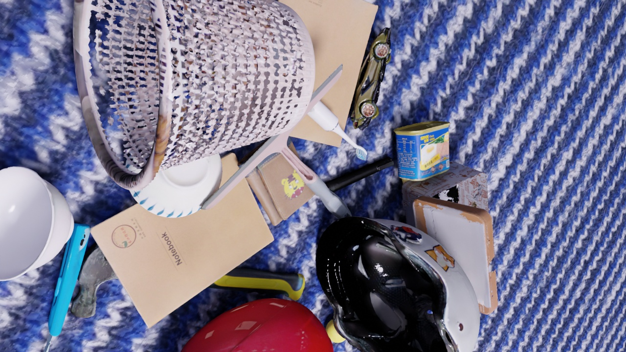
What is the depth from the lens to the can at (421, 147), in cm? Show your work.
Opposite edges: (422, 122), (421, 180)
Physical size across the line of sight ≈ 9.8 cm
Apparent size = √((422 − 421)² + (180 − 122)²) = 58 px
Focal length ≈ 450 px
Depth = focal length × physical size ÷ apparent size = 450 × 9.8 ÷ 58 = 76.0 cm
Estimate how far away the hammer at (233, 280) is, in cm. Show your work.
Opposite edges: (72, 300), (305, 281)
Physical size across the line of sight ≈ 33.1 cm
Apparent size = √((305 − 72)² + (300 − 281)²) = 234 px
Depth = focal length × physical size ÷ apparent size = 450 × 33.1 ÷ 234 = 63.7 cm
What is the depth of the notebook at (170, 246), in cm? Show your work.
Opposite edges: (118, 278), (253, 195)
Physical size across the line of sight ≈ 21.1 cm
Apparent size = √((253 − 118)² + (278 − 195)²) = 158 px
Depth = focal length × physical size ÷ apparent size = 450 × 21.1 ÷ 158 = 60.1 cm
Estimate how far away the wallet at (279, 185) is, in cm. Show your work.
Opposite edges: (258, 165), (295, 211)
Physical size across the line of sight ≈ 8.6 cm
Apparent size = √((295 − 258)² + (211 − 165)²) = 59 px
Depth = focal length × physical size ÷ apparent size = 450 × 8.6 ÷ 59 = 65.6 cm
